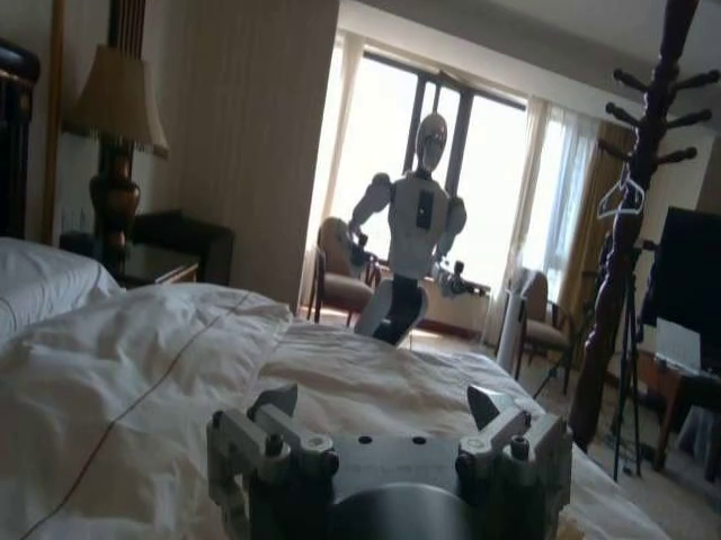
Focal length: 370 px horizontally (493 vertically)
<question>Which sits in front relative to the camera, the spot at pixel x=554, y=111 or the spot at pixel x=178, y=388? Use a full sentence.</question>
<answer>Of the spot at pixel x=178, y=388 and the spot at pixel x=554, y=111, the one nearer the lens is the spot at pixel x=178, y=388.</answer>
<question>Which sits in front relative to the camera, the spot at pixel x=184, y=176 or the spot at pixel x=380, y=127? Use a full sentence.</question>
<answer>Of the spot at pixel x=380, y=127 and the spot at pixel x=184, y=176, the one nearer the lens is the spot at pixel x=184, y=176.</answer>
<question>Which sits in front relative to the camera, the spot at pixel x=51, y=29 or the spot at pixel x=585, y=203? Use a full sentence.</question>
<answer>Of the spot at pixel x=585, y=203 and the spot at pixel x=51, y=29, the one nearer the lens is the spot at pixel x=51, y=29.</answer>
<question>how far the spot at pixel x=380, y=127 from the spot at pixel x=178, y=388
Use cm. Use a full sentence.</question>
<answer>The vector from the spot at pixel x=380, y=127 to the spot at pixel x=178, y=388 has a length of 403 centimetres.</answer>
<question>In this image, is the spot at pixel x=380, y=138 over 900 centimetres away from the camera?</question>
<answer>No.</answer>
